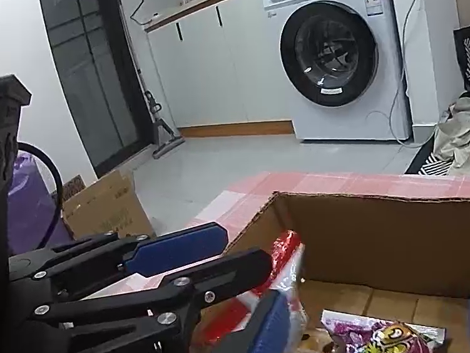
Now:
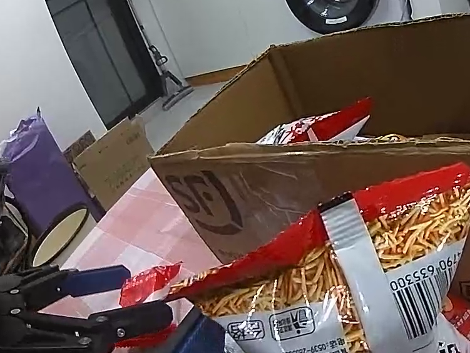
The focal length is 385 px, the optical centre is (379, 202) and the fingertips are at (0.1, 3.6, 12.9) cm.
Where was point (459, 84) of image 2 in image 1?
[461, 258]
